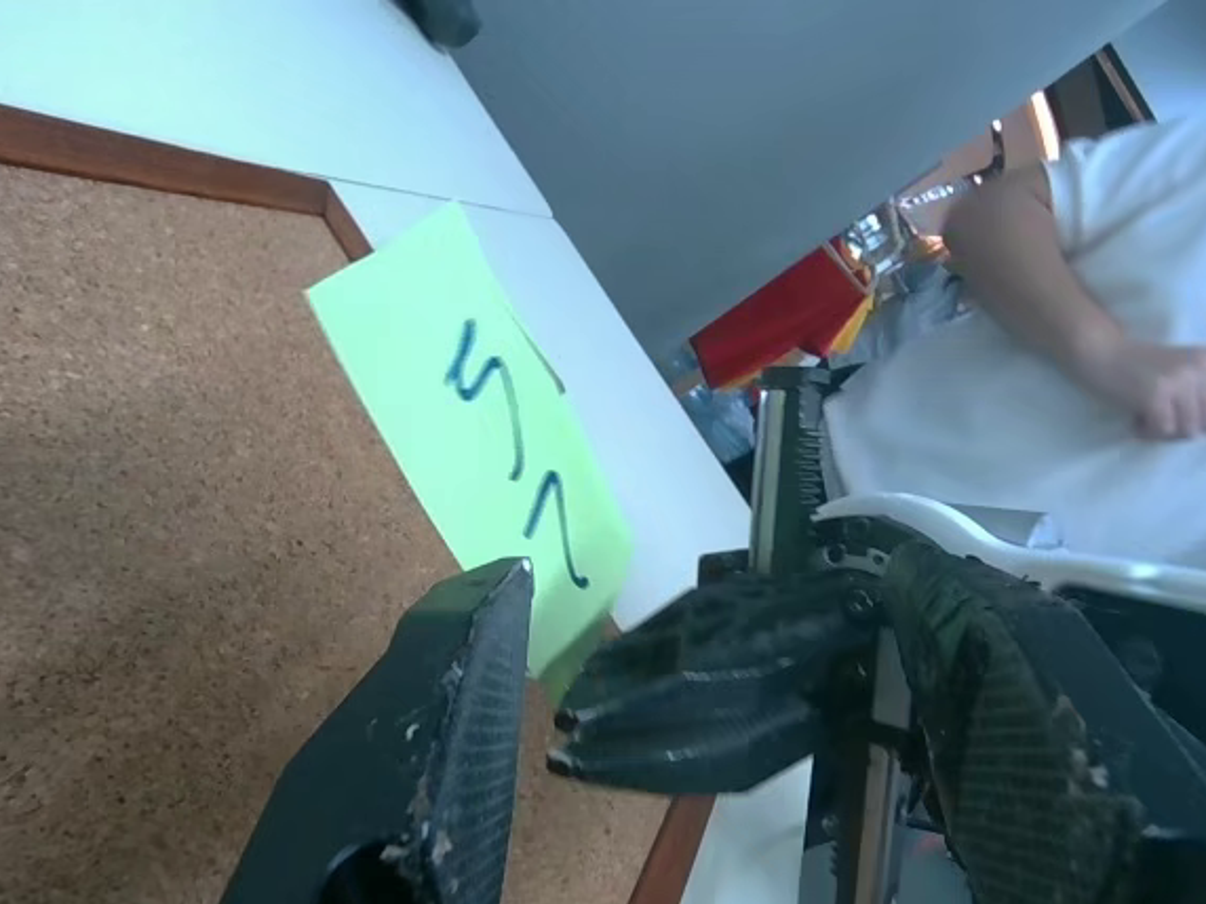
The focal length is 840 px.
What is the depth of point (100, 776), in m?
0.145
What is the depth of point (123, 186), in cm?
23.0
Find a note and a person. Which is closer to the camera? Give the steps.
Note: at (490, 422), depth ≈ 13.3 cm
Person: at (1067, 359), depth ≈ 79.2 cm
Comparison: 13.3 < 79.2
Closer: note
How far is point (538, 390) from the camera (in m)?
0.143
